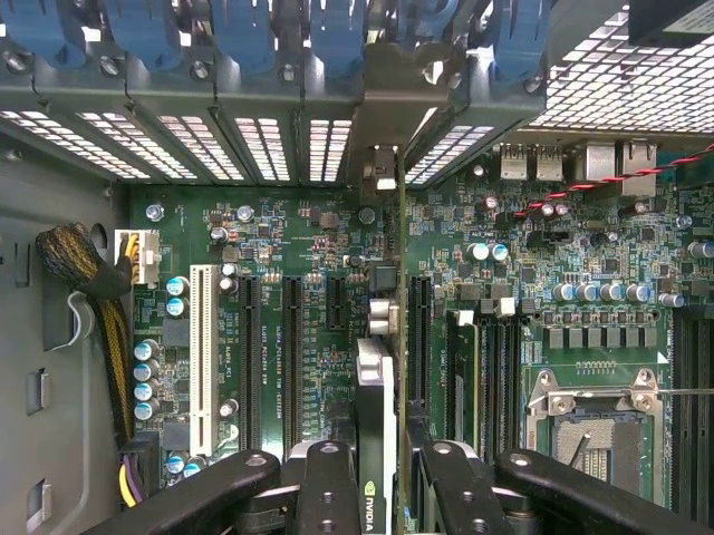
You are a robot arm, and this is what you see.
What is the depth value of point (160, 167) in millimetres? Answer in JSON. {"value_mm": 178}
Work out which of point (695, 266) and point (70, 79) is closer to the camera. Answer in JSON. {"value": "point (70, 79)"}
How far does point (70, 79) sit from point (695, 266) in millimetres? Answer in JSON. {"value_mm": 289}
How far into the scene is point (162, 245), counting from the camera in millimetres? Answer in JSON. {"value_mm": 209}
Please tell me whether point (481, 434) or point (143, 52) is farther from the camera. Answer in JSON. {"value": "point (481, 434)"}
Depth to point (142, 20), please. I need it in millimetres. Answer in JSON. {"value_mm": 90}
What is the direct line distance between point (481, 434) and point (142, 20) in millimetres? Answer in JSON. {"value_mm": 217}
